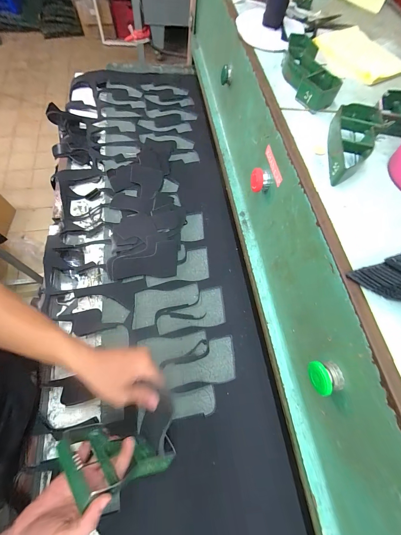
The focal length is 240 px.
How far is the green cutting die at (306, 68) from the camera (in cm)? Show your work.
Edge pixels: (288, 38), (334, 100)
True size ≈ 12.8 cm
Size in pixels = sqrt((334 - 288)^2 + (100 - 38)^2) = 77 px
Depth = focal length * true size / size in pixels = 240 * 12.8 / 77 = 39.9 cm
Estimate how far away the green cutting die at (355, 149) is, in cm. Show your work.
Edge pixels: (363, 104), (334, 186)
True size ≈ 12.3 cm
Size in pixels = sqrt((363 - 334)^2 + (186 - 104)^2) = 87 px
Depth = focal length * true size / size in pixels = 240 * 12.3 / 87 = 33.9 cm
